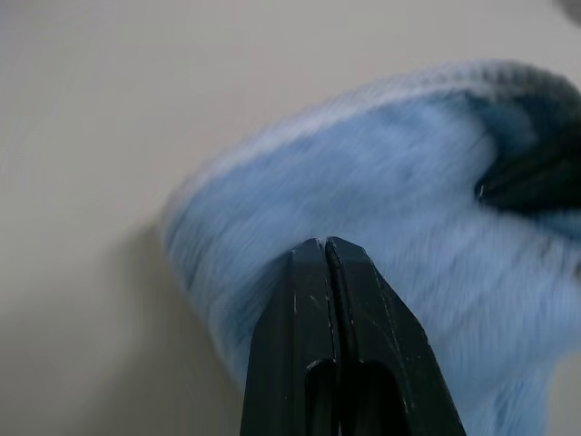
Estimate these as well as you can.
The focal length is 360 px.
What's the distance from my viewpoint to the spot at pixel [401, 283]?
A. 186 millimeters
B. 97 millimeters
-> B. 97 millimeters
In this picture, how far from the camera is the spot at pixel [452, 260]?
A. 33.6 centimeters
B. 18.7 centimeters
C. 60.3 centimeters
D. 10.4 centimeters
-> D. 10.4 centimeters
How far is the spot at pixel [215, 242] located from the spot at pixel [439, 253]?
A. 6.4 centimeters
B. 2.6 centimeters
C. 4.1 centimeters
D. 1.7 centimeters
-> A. 6.4 centimeters
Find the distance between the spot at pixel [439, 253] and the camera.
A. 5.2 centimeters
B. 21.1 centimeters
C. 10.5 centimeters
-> C. 10.5 centimeters
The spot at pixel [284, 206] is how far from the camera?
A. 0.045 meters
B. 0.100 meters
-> B. 0.100 meters
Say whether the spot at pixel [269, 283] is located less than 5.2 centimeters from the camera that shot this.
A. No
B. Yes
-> A. No
